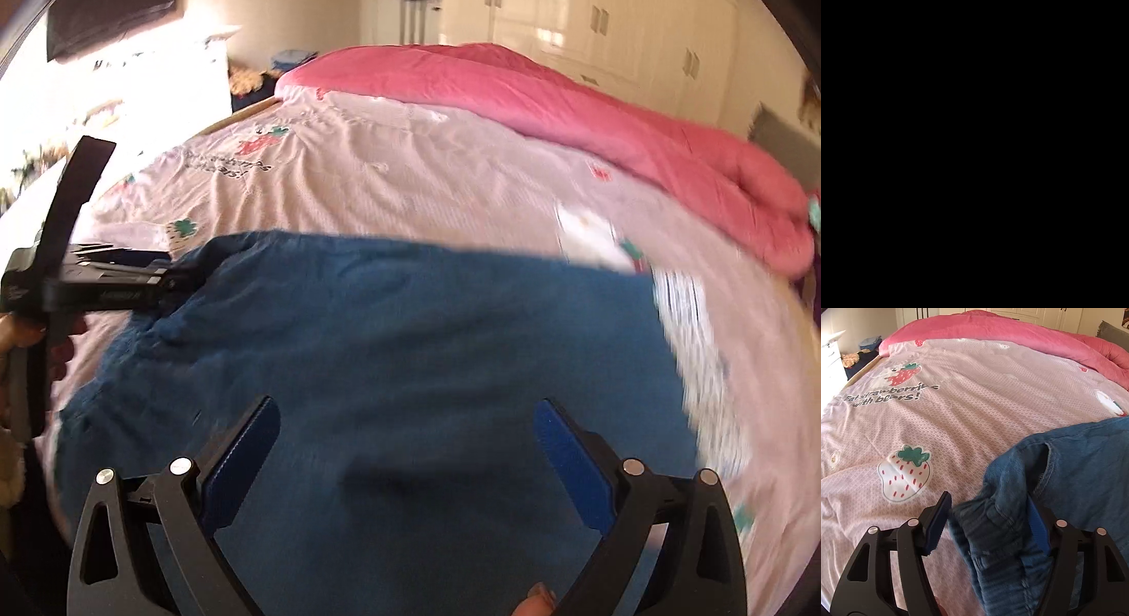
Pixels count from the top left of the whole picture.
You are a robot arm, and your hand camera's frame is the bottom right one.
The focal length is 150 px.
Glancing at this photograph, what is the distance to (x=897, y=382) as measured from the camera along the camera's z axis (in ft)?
0.84

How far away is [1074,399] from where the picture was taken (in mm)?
233

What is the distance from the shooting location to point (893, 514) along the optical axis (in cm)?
12.2

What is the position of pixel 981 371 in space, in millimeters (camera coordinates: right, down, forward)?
(11, -187, 261)

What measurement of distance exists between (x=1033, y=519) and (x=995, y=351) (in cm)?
43.5

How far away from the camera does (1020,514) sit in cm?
9.9

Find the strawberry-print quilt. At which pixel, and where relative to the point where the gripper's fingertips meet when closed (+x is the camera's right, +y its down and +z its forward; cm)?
(939, 422), offset (-5.7, -8.5, 5.4)

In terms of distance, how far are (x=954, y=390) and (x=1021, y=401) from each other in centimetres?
11.1

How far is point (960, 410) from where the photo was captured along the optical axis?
0.20 metres

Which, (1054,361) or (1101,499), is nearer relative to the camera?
(1101,499)

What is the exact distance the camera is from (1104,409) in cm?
22.5

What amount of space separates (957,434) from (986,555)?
0.14 meters

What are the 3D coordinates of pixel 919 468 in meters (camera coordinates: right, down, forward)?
(-0.060, 0.007, 0.149)

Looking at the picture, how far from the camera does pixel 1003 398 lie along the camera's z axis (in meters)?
0.21

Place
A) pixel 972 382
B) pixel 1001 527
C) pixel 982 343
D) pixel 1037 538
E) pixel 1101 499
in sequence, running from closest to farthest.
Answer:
pixel 1037 538, pixel 1001 527, pixel 1101 499, pixel 972 382, pixel 982 343

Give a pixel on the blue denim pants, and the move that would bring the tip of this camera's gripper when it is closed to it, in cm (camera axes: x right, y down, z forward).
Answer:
(1093, 474), offset (13.3, -1.7, 0.2)

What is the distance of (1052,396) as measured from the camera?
0.23 meters

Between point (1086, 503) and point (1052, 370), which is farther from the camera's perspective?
point (1052, 370)

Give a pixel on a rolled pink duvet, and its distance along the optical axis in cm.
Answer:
(1034, 339), 35.4 cm

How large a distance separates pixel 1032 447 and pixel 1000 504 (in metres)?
0.07
